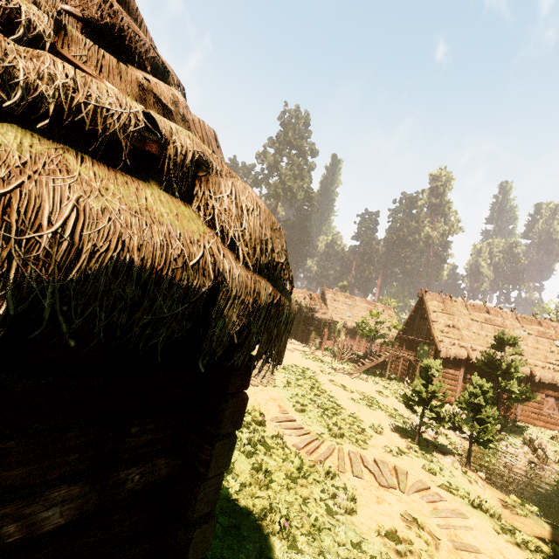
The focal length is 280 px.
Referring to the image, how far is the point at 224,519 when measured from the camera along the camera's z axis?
4816 mm

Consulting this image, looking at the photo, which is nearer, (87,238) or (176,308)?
(87,238)

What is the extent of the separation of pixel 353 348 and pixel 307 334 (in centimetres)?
830

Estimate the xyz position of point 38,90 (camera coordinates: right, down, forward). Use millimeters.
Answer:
(-1039, -817, 1207)

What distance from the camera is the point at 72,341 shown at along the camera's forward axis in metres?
1.13

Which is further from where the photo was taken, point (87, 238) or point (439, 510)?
point (439, 510)

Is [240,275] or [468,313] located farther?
[468,313]

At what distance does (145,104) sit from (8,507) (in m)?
2.83

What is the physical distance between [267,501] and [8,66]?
722 cm

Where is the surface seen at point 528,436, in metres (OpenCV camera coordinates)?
(15.50, 9.75, 17.38)

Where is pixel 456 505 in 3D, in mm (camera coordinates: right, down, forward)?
(5132, 6551, 8109)

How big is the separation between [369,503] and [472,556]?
2.43 meters

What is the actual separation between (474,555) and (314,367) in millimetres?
13959

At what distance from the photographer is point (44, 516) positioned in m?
1.74

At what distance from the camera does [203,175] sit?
6.22ft

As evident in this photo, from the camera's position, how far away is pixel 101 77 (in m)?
2.00

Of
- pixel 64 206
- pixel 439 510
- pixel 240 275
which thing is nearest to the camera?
pixel 64 206

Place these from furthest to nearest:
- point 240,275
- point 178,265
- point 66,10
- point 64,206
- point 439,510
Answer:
point 439,510 > point 66,10 > point 240,275 > point 178,265 > point 64,206

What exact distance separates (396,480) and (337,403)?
529 centimetres

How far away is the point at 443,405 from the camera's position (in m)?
11.2

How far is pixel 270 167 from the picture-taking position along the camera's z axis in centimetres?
7481

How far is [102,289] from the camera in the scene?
116 centimetres

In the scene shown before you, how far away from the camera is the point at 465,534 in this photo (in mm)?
7016
